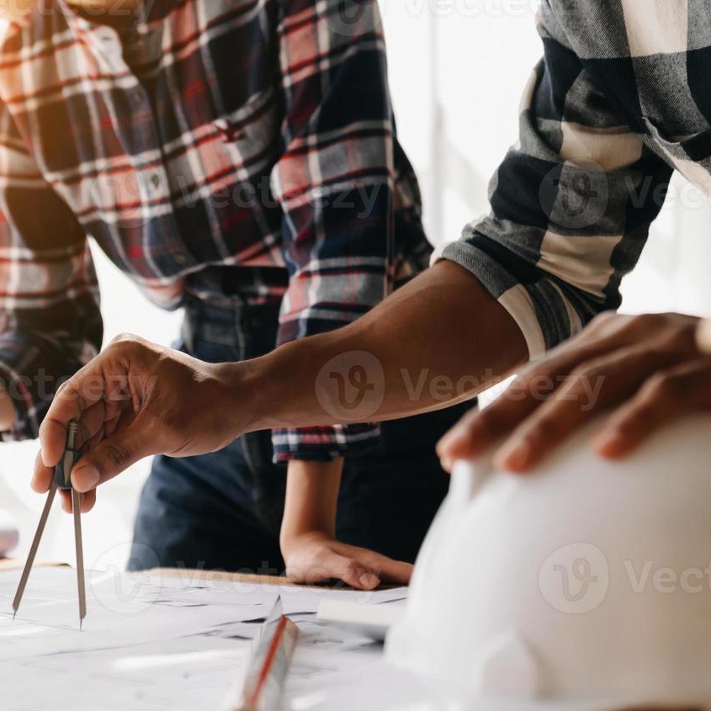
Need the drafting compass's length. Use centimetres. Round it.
16

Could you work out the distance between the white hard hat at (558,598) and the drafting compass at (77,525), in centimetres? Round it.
46

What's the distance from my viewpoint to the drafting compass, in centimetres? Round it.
127

